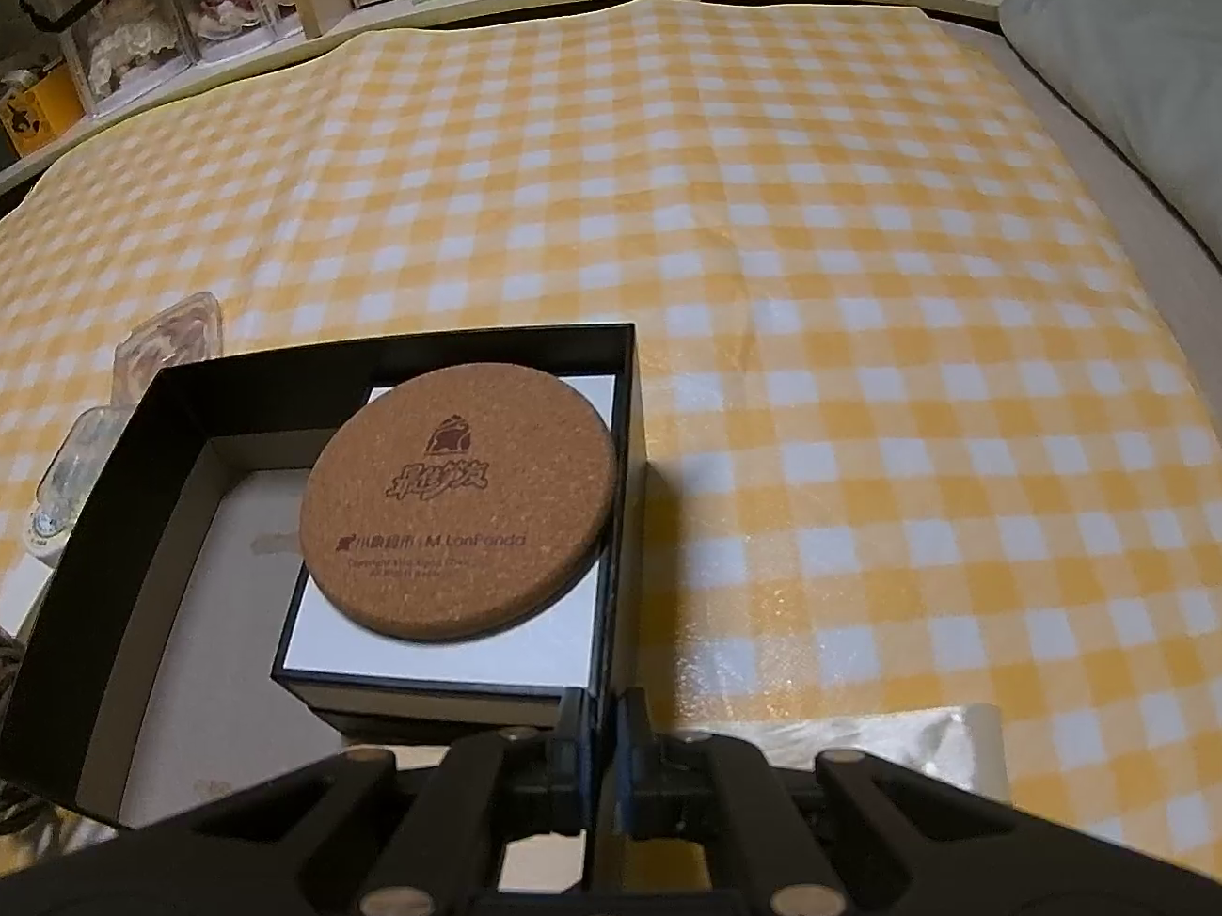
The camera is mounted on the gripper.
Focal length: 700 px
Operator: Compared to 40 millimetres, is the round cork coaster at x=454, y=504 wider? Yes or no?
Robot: yes
